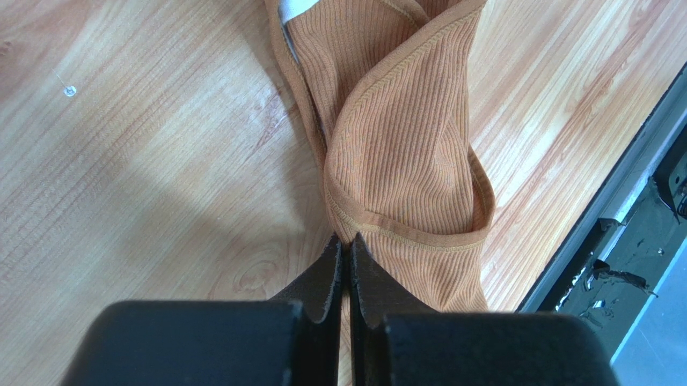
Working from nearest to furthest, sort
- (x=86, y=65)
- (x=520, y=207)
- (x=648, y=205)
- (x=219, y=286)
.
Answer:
(x=86, y=65) → (x=219, y=286) → (x=520, y=207) → (x=648, y=205)

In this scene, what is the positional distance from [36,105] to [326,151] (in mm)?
89

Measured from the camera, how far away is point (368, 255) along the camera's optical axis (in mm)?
116

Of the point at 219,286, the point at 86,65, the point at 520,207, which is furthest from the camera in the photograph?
the point at 520,207

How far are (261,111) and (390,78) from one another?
0.164 feet

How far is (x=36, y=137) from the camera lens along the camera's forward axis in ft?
0.323

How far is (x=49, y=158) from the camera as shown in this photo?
0.331ft

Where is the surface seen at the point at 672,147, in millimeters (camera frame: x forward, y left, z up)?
(276, -259, 40)

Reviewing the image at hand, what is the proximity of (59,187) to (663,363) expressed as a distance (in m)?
0.539

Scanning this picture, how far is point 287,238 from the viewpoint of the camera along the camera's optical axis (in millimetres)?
142

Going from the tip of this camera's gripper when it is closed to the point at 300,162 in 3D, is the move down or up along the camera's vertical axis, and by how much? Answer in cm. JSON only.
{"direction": "up", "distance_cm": 3.2}

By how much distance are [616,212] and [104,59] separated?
326 millimetres

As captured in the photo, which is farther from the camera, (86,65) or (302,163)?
(302,163)

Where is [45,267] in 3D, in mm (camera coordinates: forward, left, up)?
(106, 93, -22)

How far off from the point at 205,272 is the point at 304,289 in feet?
0.199

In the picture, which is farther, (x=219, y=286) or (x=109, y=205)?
(x=219, y=286)

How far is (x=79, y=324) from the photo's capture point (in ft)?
0.373

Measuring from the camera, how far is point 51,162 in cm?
10.1

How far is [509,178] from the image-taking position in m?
0.198

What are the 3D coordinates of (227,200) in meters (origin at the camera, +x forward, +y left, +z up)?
(0.127, 0.044, -0.001)

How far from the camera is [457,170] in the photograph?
159 millimetres

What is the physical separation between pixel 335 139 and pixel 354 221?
33 millimetres

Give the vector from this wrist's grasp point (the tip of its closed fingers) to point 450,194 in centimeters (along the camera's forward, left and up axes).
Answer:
(0.8, -4.7, 2.0)

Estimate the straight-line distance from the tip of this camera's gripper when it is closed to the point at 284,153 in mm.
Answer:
45

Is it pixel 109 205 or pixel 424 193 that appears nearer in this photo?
pixel 109 205

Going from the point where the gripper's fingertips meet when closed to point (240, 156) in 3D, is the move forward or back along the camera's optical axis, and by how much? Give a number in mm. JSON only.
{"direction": "back", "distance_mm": 23}

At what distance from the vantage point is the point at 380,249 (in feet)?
0.495
